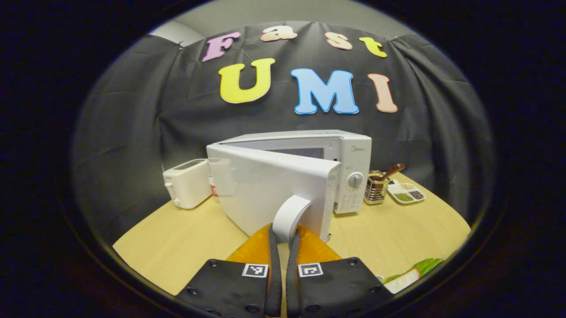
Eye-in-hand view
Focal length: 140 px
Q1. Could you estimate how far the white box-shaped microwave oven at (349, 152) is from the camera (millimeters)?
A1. approximately 319 millimeters

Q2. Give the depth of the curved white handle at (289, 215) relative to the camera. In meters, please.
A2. approximately 0.116 meters

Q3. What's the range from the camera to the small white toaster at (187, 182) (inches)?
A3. approximately 17.6 inches

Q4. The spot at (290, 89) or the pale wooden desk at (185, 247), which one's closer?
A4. the pale wooden desk at (185, 247)

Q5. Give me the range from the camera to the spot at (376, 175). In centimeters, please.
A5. approximately 48.4 centimeters

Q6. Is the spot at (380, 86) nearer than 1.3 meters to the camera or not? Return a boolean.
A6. true

